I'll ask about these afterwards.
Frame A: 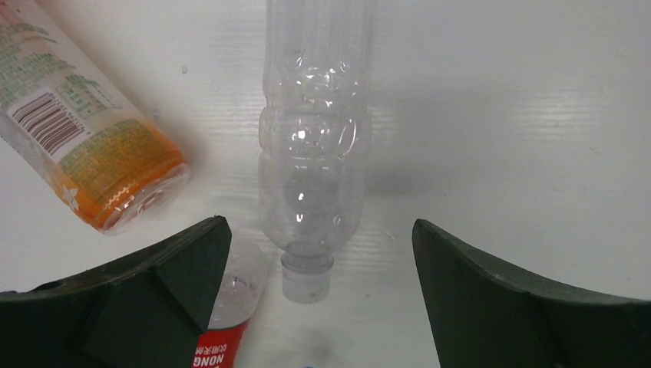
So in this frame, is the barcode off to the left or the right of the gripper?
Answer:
Left.
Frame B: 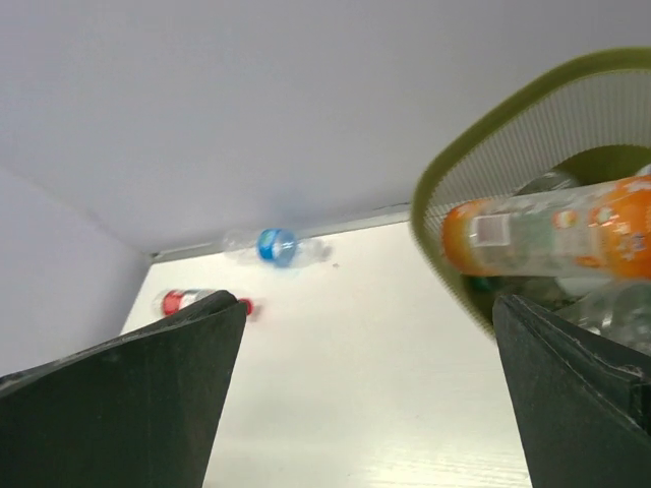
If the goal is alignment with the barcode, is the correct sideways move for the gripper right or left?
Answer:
Right.
